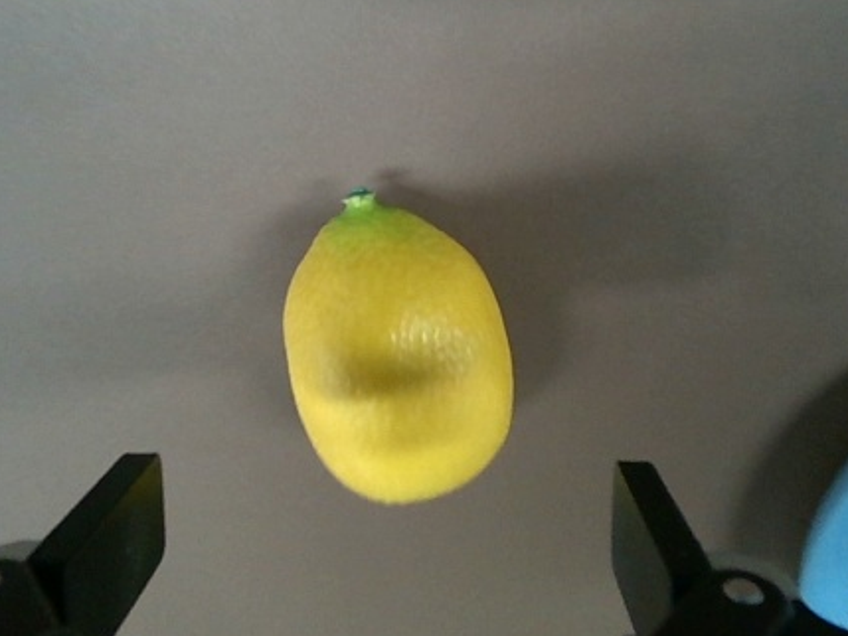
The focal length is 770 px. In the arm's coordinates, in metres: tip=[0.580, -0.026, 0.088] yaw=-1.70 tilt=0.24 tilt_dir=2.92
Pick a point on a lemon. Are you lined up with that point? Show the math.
Lemon: at (398, 348)
Where the gripper would land: (398, 415)
Offset right in the picture ~ 0.000 m
Offset up in the picture ~ 0.017 m
Picture right, in the arm's axes = (cos(yaw), sin(yaw)) = (cos(-1.70), sin(-1.70)) = (-0.129, -0.992)
Picture up, in the arm's axes = (-sin(yaw), cos(yaw)) = (0.992, -0.129)
Move = offset right * picture right + offset up * picture up = 0.000 * (-0.129, -0.992) + 0.017 * (0.992, -0.129) = (0.017, -0.002) m
Target = tip + move = (0.580, -0.026) + (0.017, -0.002) = (0.597, -0.028) m
Length of the move = sqrt(0.017**2 + (-0.002)**2) = 0.017 m
Lined up (within 0.02 m)? 0.017 < 0.02, so yes
